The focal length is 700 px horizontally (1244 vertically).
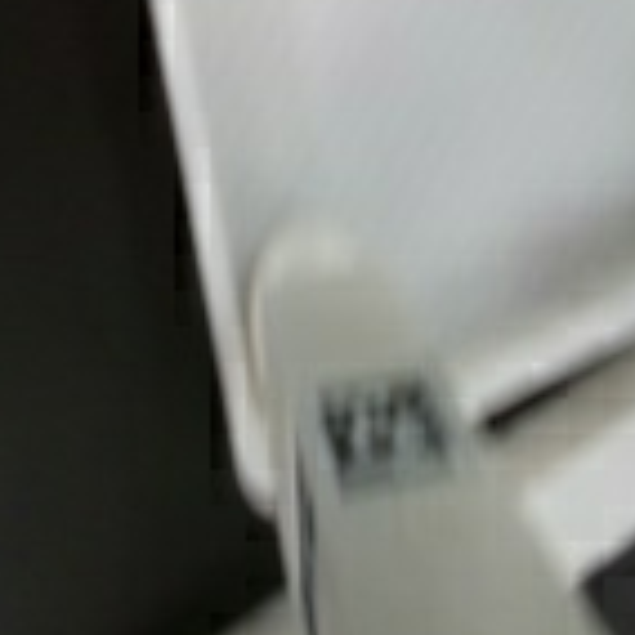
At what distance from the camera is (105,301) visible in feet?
0.666

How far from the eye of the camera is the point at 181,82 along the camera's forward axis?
7.83 inches

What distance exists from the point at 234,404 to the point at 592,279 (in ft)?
0.394

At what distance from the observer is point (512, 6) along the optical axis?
8.43 inches

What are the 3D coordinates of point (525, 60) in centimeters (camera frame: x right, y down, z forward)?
(6.4, -4.4, 21.7)

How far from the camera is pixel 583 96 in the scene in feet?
0.726

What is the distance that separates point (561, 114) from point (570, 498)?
0.220 ft

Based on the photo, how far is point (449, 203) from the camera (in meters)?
0.217

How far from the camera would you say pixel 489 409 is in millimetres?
225

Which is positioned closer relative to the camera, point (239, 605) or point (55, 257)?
point (55, 257)

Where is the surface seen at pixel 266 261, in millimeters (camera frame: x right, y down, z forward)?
(-15, -9, 209)

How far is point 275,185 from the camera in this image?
20.7 cm

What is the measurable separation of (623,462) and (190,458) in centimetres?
12.9

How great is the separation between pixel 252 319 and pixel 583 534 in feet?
0.342

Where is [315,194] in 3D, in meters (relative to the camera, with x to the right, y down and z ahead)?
(-0.001, -0.020, 0.210)

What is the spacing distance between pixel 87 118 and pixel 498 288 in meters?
0.126

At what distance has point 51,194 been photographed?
0.647 ft

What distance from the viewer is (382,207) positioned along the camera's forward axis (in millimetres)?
214

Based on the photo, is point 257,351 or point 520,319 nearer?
point 257,351

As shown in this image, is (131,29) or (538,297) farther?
(538,297)
